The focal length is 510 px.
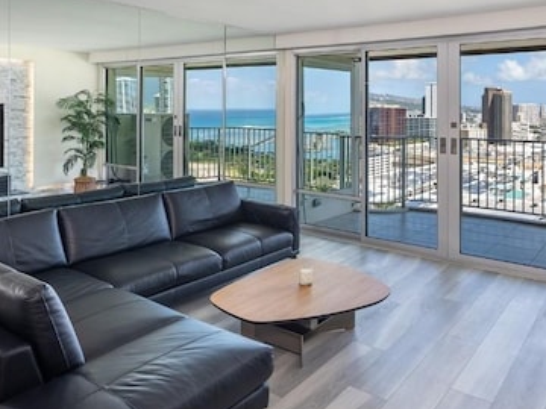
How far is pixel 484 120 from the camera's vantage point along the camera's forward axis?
16.1 feet

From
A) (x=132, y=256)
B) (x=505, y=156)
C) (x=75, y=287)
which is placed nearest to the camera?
(x=75, y=287)

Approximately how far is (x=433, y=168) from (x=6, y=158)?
3801 mm

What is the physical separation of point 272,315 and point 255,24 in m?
3.68

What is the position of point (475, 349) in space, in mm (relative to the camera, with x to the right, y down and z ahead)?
(1223, 873, 2922)

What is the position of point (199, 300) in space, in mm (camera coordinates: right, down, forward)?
(-561, 749, 3898)

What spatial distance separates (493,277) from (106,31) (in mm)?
4000

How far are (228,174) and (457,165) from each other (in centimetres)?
268

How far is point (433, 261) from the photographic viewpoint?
4.91 metres

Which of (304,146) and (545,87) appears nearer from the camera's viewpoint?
(545,87)

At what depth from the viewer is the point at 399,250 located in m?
5.30

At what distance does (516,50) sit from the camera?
4597 millimetres

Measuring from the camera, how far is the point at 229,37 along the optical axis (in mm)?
5865

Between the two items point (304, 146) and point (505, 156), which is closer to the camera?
point (505, 156)

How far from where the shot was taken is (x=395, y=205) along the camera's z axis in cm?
592

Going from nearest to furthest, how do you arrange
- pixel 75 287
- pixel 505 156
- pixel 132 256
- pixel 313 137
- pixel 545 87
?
pixel 75 287 → pixel 132 256 → pixel 545 87 → pixel 505 156 → pixel 313 137

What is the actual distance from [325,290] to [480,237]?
2.82 meters

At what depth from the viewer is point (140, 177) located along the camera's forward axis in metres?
4.95

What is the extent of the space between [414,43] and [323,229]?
2.33 metres

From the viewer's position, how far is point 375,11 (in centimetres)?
457

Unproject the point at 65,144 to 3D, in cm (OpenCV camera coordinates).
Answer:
(-167, -47, 428)

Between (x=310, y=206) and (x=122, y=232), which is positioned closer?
(x=122, y=232)

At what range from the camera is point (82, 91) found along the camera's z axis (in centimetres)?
444
